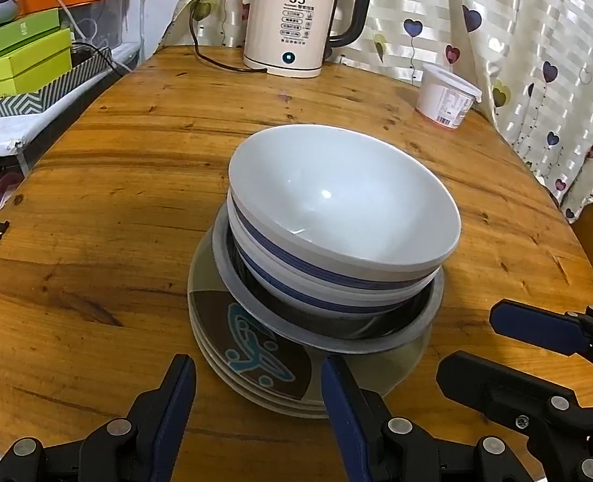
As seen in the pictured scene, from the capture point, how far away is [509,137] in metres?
0.76

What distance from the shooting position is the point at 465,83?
0.50 metres

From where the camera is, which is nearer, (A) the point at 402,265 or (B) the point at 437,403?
(A) the point at 402,265

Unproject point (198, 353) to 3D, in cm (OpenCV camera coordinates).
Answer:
(-5.7, 6.5, 17.8)

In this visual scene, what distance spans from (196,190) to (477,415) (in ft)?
0.94

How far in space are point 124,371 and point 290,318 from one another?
0.347 ft

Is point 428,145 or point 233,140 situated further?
point 428,145

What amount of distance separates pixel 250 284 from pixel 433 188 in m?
0.11

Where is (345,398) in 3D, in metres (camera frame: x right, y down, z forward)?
(0.016, 0.046, 0.089)

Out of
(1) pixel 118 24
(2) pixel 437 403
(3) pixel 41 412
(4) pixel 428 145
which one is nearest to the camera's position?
(3) pixel 41 412

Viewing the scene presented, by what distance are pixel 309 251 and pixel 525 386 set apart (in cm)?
9.0

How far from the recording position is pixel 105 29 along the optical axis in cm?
51.8

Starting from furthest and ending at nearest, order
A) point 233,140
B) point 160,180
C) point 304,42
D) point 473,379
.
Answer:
point 304,42 > point 233,140 > point 160,180 > point 473,379

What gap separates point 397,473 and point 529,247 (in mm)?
389

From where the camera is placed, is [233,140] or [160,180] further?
[233,140]

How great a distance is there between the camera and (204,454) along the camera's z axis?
14.0 centimetres

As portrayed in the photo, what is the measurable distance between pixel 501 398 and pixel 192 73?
1.837 ft

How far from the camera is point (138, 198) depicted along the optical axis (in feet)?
0.84

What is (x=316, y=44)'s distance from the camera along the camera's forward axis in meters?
0.50

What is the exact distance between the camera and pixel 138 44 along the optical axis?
0.62 meters

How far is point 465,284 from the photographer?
26.5 centimetres

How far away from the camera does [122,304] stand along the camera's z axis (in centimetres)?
18.8

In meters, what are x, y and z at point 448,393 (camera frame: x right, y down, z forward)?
(0.059, 0.055, 0.106)
